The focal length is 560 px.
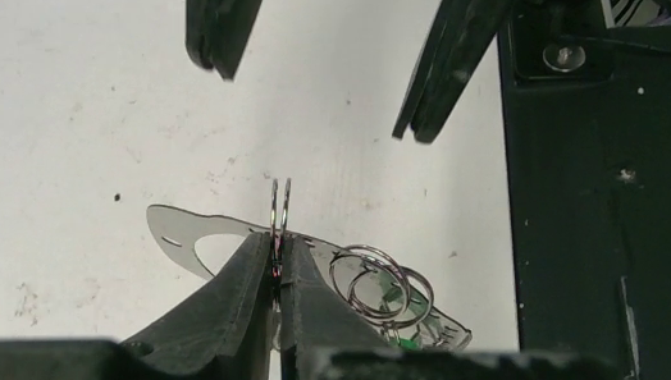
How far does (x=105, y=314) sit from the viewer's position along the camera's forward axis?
1.287 feet

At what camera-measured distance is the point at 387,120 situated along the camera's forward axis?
437mm

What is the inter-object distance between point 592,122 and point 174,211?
1.030ft

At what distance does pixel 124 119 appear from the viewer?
18.75 inches

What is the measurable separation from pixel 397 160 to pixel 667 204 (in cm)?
17.8

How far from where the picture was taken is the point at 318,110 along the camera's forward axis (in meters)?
0.452

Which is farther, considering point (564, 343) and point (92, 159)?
point (92, 159)

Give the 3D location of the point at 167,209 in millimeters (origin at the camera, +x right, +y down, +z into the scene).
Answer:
(-131, 15, 422)

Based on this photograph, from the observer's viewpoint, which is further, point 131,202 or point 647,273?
point 131,202

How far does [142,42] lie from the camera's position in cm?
51.8

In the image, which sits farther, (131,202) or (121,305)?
(131,202)

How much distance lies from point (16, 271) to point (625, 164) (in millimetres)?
457

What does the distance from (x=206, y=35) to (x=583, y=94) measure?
0.380m

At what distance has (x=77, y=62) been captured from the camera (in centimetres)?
52.1

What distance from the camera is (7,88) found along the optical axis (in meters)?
0.517

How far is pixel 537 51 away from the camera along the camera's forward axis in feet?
1.442

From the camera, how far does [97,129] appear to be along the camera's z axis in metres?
0.476

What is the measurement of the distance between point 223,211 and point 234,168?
3.8 cm

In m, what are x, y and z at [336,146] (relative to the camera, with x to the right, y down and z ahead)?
(0.000, -0.034, 0.432)

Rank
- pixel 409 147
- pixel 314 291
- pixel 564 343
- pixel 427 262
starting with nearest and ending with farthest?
pixel 314 291
pixel 564 343
pixel 427 262
pixel 409 147

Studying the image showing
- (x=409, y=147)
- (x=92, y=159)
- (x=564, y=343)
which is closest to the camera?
(x=564, y=343)

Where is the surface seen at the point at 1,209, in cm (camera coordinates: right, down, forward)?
(-28.4, 1.6, 45.1)

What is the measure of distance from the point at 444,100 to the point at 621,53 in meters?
0.392
